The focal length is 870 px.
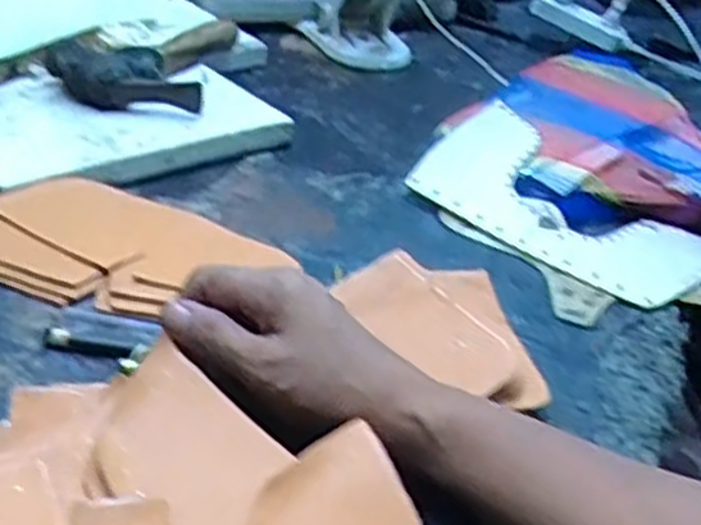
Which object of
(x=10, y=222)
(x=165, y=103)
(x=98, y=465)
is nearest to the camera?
(x=98, y=465)

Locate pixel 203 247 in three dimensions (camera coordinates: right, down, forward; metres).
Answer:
(-0.086, -0.009, 0.502)

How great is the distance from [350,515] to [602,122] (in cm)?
44.0

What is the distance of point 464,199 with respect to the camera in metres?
0.596

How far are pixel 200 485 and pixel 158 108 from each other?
1.178 feet

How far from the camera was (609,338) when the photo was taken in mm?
504

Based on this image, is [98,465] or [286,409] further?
[286,409]

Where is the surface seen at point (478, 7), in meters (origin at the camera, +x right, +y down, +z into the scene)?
(0.138, -0.276, 0.943)

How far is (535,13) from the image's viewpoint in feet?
2.960

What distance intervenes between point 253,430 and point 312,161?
322mm

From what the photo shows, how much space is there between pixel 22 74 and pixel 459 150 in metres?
0.330

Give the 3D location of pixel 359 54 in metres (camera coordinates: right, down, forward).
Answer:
(0.008, -0.196, 0.817)

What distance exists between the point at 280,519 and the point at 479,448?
0.286 ft

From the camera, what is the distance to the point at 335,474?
0.338 m

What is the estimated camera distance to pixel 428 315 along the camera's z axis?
456mm

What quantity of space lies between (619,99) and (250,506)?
0.534 metres

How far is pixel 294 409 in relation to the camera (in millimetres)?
363

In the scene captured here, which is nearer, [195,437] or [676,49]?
[195,437]

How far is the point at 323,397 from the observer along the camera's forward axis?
0.360 metres

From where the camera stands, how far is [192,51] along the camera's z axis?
0.692 metres

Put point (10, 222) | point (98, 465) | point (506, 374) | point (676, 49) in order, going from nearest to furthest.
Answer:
point (98, 465), point (506, 374), point (10, 222), point (676, 49)

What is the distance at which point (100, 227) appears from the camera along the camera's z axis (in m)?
0.506
